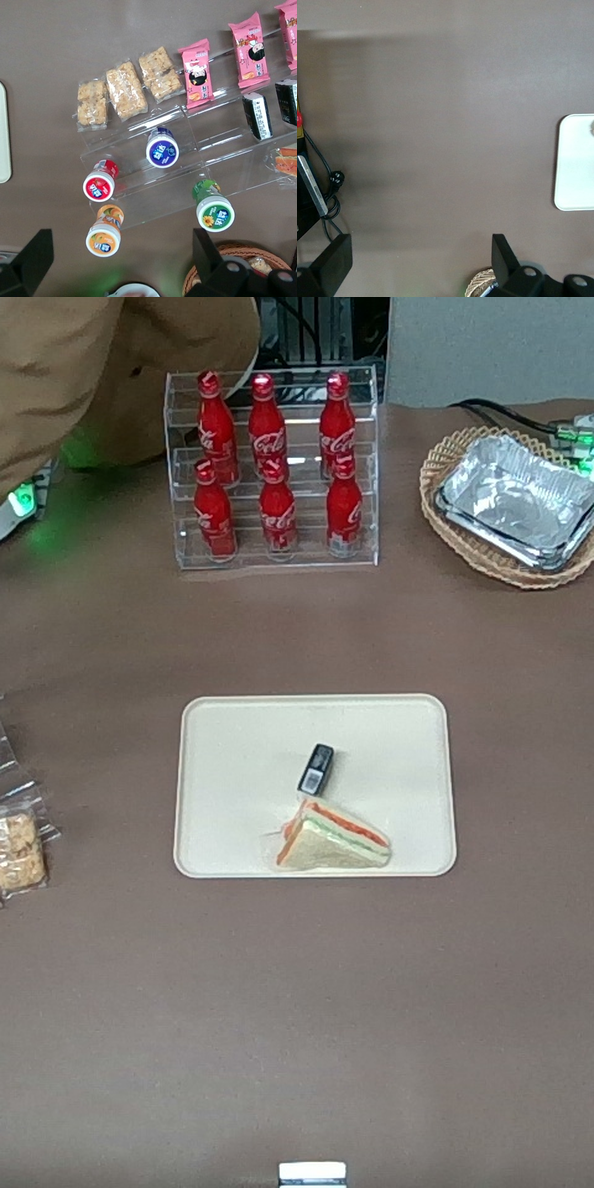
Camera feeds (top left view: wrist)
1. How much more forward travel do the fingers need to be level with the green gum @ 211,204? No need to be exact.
approx. 19 cm
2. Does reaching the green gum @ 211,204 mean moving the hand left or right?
right
